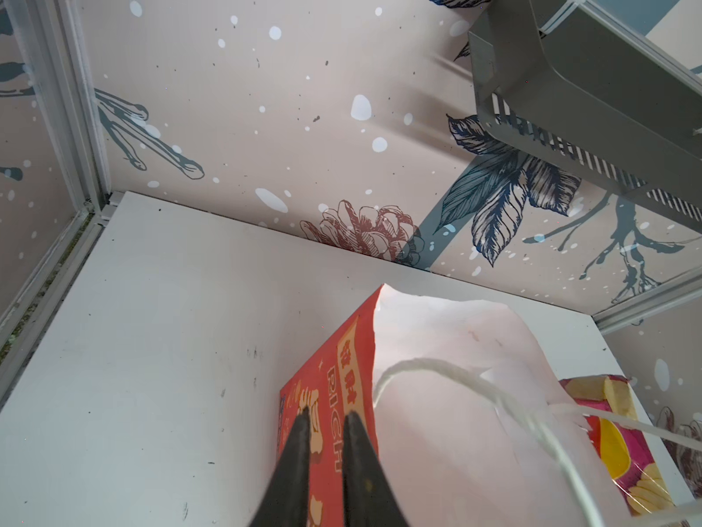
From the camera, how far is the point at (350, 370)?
19.2 centimetres

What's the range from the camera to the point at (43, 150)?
33.3 centimetres

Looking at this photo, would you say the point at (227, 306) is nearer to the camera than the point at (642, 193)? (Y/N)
N

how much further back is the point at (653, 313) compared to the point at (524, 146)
50.7 centimetres

